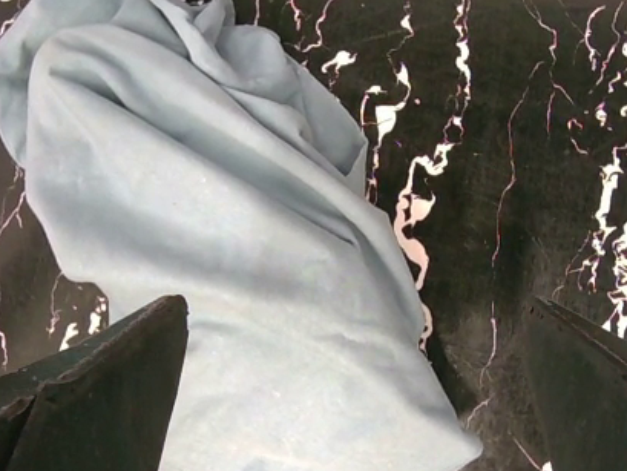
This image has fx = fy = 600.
How far does pixel column 474, row 353 lie from the point of view of this shot? Approximately 14.7 inches.
How far apart are pixel column 557, row 372 and pixel column 474, row 353 in real space, point to point? Approximately 10.4 inches.
So how far is pixel column 514, row 85 from pixel column 518, row 98? Approximately 0.4 inches.
hey which is further back, pixel column 140, row 327 or pixel column 514, row 85 Pixel column 514, row 85.
Can you tell me whether pixel column 305, row 134 or pixel column 557, row 372 is closer to the camera? Pixel column 557, row 372.
Checking: how far is pixel column 518, row 98 from my camera right now? Approximately 14.5 inches.
